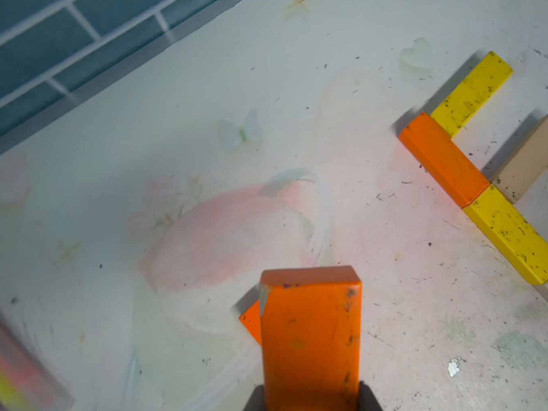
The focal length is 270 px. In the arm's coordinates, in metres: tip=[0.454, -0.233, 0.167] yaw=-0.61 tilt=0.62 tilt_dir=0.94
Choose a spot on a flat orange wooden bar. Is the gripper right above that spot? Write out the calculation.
Flat orange wooden bar: pixel (311, 332)
Where the gripper would land: (312, 387)
Error right in the image ≈ 0.000 m
Error up in the image ≈ 0.022 m
Image right, in the arm's axes = (cos(yaw), sin(yaw)) = (cos(-0.61), sin(-0.61)) = (0.820, -0.573)
Image up, in the arm's axes = (-sin(yaw), cos(yaw)) = (0.573, 0.820)
Move = error right * image right + error up * image up = 0.000 * (0.820, -0.573) + 0.022 * (0.573, 0.820) = (0.013, 0.018) m
New position = tip + move = (0.454, -0.233) + (0.013, 0.018) = (0.467, -0.215) m
Distance to move = sqrt(0.013^2 + 0.018^2) = 0.022 m
Lined up (within 0.02 m)? 0.022 >= 0.02, so no
